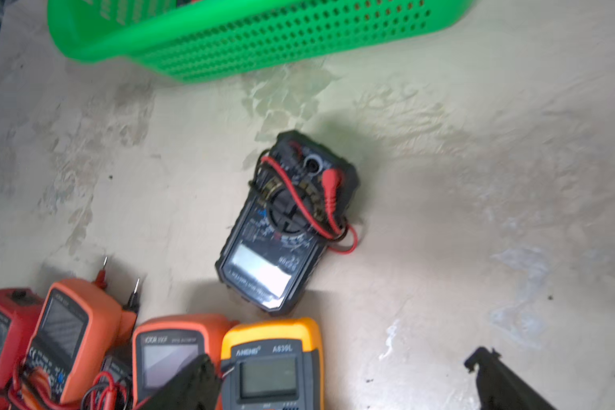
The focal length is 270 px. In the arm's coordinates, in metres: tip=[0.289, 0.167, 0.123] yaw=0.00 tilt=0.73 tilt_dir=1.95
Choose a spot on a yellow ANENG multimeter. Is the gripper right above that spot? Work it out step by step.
Yellow ANENG multimeter: at (273, 387)
Where the gripper would land: (393, 324)
Error right in the picture ≈ -0.079 m
Error up in the picture ≈ -0.039 m
Picture right, in the arm's axes = (cos(yaw), sin(yaw)) = (cos(0.00), sin(0.00)) = (1.000, 0.000)
Picture up, in the arm's axes = (-sin(yaw), cos(yaw)) = (0.000, 1.000)
Move = error right · picture right + error up · picture up = -0.079 · (1.000, 0.000) + (-0.039) · (0.000, 1.000) = (-0.079, -0.039) m
New position = tip + move = (0.289, 0.167) + (-0.079, -0.039) = (0.210, 0.128) m
Distance to move = √((-0.079)² + (-0.039)²) = 0.088 m
Lined up (within 0.02 m)? 0.088 ≥ 0.02, so no
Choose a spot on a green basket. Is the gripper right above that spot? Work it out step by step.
Green basket: at (270, 23)
Where the gripper would land: (393, 324)
Error right in the picture ≈ -0.072 m
Error up in the picture ≈ 0.198 m
Picture right, in the arm's axes = (cos(yaw), sin(yaw)) = (cos(0.00), sin(0.00)) = (1.000, 0.000)
Picture up, in the arm's axes = (-sin(yaw), cos(yaw)) = (0.000, 1.000)
Move = error right · picture right + error up · picture up = -0.072 · (1.000, 0.000) + 0.198 · (0.000, 1.000) = (-0.072, 0.198) m
New position = tip + move = (0.289, 0.167) + (-0.072, 0.198) = (0.217, 0.365) m
Distance to move = √((-0.072)² + 0.198²) = 0.211 m
Lined up (within 0.02 m)? 0.211 ≥ 0.02, so no
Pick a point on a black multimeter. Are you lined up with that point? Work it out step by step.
Black multimeter: at (273, 249)
Where the gripper would land: (393, 324)
Error right in the picture ≈ -0.078 m
Error up in the picture ≈ 0.049 m
Picture right, in the arm's axes = (cos(yaw), sin(yaw)) = (cos(0.00), sin(0.00)) = (1.000, 0.000)
Picture up, in the arm's axes = (-sin(yaw), cos(yaw)) = (0.000, 1.000)
Move = error right · picture right + error up · picture up = -0.078 · (1.000, 0.000) + 0.049 · (0.000, 1.000) = (-0.078, 0.049) m
New position = tip + move = (0.289, 0.167) + (-0.078, 0.049) = (0.211, 0.216) m
Distance to move = √((-0.078)² + 0.049²) = 0.092 m
Lined up (within 0.02 m)? 0.092 ≥ 0.02, so no
